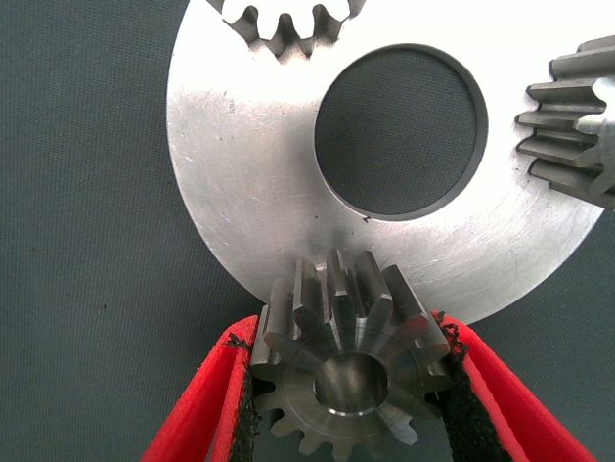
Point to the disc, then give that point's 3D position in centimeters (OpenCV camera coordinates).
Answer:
[258, 203], at (-1.5, -0.9, 11.6)

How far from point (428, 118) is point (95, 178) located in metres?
0.107

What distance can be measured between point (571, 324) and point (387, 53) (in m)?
0.119

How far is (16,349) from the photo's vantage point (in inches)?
5.56

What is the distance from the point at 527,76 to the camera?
0.103m

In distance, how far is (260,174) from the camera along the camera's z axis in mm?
113

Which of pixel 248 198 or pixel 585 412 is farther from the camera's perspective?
pixel 585 412

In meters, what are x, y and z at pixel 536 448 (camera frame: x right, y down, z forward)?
(0.038, 0.036, 0.062)

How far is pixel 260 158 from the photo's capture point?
0.111 metres

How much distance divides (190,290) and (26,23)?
94mm

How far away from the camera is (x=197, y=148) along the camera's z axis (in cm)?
11.0

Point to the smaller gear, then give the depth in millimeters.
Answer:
[347, 373], 81 millimeters

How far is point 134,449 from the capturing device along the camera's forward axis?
157mm

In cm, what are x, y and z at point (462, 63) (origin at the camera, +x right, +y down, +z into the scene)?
(4.3, -4.7, 10.2)

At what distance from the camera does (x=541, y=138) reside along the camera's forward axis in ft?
0.338

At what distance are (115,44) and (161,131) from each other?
27 mm

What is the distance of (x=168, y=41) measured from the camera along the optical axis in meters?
0.108

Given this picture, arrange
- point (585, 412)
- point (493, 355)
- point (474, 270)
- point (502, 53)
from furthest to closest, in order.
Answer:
point (585, 412)
point (474, 270)
point (502, 53)
point (493, 355)

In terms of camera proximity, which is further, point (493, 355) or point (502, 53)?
point (502, 53)
